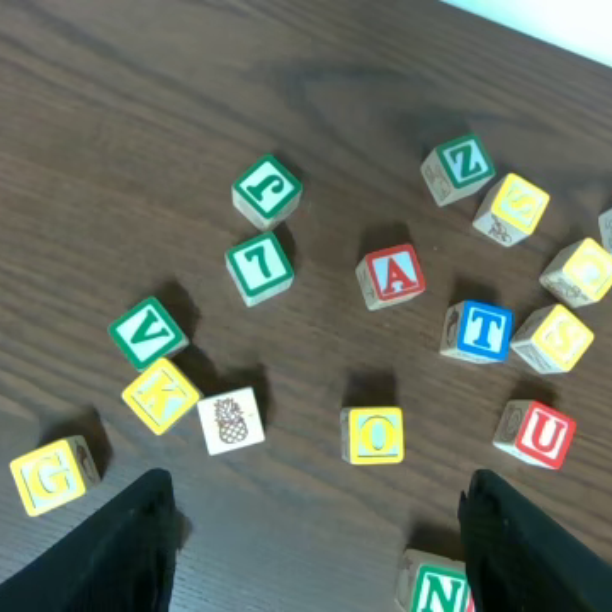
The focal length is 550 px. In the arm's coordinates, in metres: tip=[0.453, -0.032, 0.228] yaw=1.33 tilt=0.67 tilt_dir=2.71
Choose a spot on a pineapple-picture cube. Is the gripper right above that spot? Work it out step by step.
Pineapple-picture cube: at (230, 415)
Going straight down, the gripper lands at: (256, 443)
Offset right in the picture ≈ -0.014 m
Offset up in the picture ≈ 0.015 m
Picture right, in the arm's axes = (cos(yaw), sin(yaw)) = (cos(1.33), sin(1.33)) = (0.238, 0.971)
Picture up, in the arm's axes = (-sin(yaw), cos(yaw)) = (-0.971, 0.238)
Move = offset right × picture right + offset up × picture up = -0.014 × (0.238, 0.971) + 0.015 × (-0.971, 0.238) = (-0.018, -0.010) m
Goal = tip + move = (0.453, -0.032) + (-0.018, -0.010) = (0.435, -0.042) m
Distance to move = √((-0.018)² + (-0.010)²) = 0.021 m
Lined up (within 0.02 m)? 0.021 ≥ 0.02, so no
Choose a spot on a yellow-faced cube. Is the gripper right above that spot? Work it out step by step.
Yellow-faced cube: at (162, 396)
Going straight down, the gripper lands at: (256, 443)
Offset right in the picture ≈ -0.050 m
Offset up in the picture ≈ 0.024 m
Picture right, in the arm's axes = (cos(yaw), sin(yaw)) = (cos(1.33), sin(1.33)) = (0.238, 0.971)
Picture up, in the arm's axes = (-sin(yaw), cos(yaw)) = (-0.971, 0.238)
Move = offset right × picture right + offset up × picture up = -0.050 × (0.238, 0.971) + 0.024 × (-0.971, 0.238) = (-0.035, -0.043) m
Goal = tip + move = (0.453, -0.032) + (-0.035, -0.043) = (0.418, -0.075) m
Distance to move = √((-0.035)² + (-0.043)²) = 0.055 m
Lined up (within 0.02 m)? 0.055 ≥ 0.02, so no
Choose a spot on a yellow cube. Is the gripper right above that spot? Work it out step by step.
Yellow cube: at (580, 274)
Going straight down, the gripper lands at: (256, 443)
Offset right in the picture ≈ 0.192 m
Offset up in the picture ≈ 0.101 m
Picture right, in the arm's axes = (cos(yaw), sin(yaw)) = (cos(1.33), sin(1.33)) = (0.238, 0.971)
Picture up, in the arm's axes = (-sin(yaw), cos(yaw)) = (-0.971, 0.238)
Move = offset right × picture right + offset up × picture up = 0.192 × (0.238, 0.971) + 0.101 × (-0.971, 0.238) = (-0.052, 0.210) m
Goal = tip + move = (0.453, -0.032) + (-0.052, 0.210) = (0.401, 0.178) m
Distance to move = √((-0.052)² + 0.210²) = 0.216 m
Lined up (within 0.02 m)? 0.216 ≥ 0.02, so no
